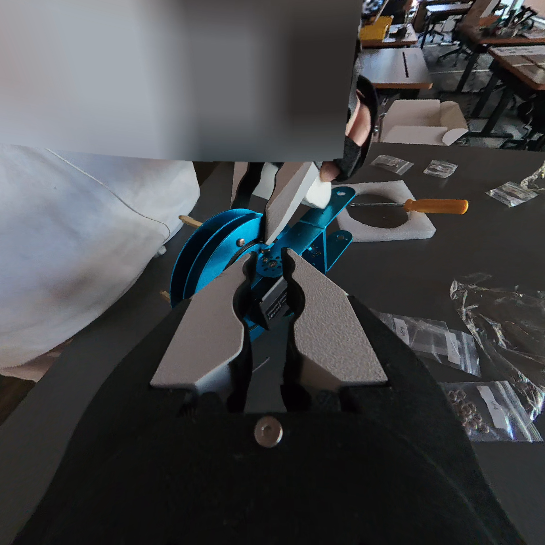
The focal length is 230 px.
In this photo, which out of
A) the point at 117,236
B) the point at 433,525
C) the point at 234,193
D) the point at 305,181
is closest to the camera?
the point at 433,525

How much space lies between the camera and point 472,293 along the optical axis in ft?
0.808

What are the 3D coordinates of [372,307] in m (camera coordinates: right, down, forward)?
(0.108, 0.037, 0.246)

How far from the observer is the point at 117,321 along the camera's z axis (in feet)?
0.830

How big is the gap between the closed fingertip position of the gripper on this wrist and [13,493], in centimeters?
26.0

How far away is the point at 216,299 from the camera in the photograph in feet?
0.310

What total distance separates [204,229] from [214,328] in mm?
99

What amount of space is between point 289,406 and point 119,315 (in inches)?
8.14

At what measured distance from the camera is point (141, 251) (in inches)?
10.39

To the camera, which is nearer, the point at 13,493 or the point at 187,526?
the point at 187,526

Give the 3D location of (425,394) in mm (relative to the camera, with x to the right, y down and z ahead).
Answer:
(41, 32, 61)

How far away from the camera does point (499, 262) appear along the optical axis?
27.0 centimetres

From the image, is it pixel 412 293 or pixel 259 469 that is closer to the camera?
pixel 259 469

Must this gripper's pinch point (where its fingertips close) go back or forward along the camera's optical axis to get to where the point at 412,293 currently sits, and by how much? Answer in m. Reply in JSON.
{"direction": "forward", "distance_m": 0.100}

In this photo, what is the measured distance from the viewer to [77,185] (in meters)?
0.200

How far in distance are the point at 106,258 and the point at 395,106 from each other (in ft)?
5.242

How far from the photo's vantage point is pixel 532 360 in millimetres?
202

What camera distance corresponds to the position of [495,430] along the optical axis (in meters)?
0.175

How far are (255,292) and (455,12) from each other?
6.890 m

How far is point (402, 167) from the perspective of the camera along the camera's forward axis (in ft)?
1.327

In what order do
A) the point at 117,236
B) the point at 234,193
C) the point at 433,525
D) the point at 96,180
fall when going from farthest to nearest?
1. the point at 117,236
2. the point at 96,180
3. the point at 234,193
4. the point at 433,525

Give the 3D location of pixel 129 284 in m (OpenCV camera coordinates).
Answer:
(-0.164, 0.014, 0.263)

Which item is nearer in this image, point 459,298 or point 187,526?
point 187,526

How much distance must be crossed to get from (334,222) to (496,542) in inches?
12.64

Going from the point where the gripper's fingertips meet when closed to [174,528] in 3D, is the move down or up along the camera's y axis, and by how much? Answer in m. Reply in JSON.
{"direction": "down", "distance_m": 0.056}

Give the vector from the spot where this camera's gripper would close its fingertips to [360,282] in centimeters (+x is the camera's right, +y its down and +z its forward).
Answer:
(10.4, 2.5, 11.3)

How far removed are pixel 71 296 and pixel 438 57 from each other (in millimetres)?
7189
